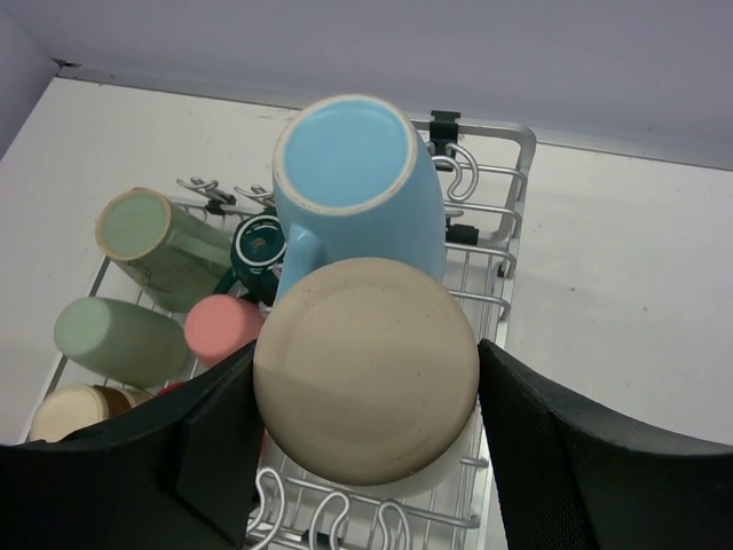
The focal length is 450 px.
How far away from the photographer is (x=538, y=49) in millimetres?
491

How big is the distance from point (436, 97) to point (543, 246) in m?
0.245

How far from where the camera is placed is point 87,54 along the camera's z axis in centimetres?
70.0

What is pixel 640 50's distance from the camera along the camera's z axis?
0.461 meters

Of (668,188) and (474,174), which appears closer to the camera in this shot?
(474,174)

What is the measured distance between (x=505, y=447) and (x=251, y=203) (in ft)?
1.752

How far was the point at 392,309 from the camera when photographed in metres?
0.121

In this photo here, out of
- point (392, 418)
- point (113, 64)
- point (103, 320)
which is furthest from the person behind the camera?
point (113, 64)

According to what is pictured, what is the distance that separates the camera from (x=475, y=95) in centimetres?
57.3

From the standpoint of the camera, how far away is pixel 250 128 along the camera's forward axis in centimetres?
62.6

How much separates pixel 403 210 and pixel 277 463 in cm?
37.8

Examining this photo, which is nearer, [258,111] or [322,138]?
[322,138]

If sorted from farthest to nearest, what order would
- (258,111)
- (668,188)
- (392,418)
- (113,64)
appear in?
1. (113,64)
2. (258,111)
3. (668,188)
4. (392,418)

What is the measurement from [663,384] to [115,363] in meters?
0.518

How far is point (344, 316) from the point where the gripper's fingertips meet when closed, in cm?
3.1

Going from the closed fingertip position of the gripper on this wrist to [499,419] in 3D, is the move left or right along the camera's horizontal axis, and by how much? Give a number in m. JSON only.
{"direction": "right", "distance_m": 0.031}

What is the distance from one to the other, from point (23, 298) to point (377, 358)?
63.7cm

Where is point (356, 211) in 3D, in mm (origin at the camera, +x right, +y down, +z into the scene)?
(-7, -26, 163)

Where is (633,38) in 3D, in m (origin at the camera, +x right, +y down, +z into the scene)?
(0.262, -0.247, 0.451)

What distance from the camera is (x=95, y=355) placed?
14.56 inches

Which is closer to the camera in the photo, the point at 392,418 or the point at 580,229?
the point at 392,418

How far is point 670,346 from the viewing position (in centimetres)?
45.9

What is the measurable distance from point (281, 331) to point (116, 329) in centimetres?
32.0

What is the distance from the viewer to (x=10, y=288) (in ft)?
1.887

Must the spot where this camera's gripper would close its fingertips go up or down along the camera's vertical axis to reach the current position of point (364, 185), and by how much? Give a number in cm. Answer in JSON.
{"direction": "up", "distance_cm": 5.4}

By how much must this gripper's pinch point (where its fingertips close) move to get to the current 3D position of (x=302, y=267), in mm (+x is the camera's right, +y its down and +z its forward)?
(-28, -24, 30)

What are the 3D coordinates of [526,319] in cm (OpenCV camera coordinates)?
(16.3, 4.0, 48.7)
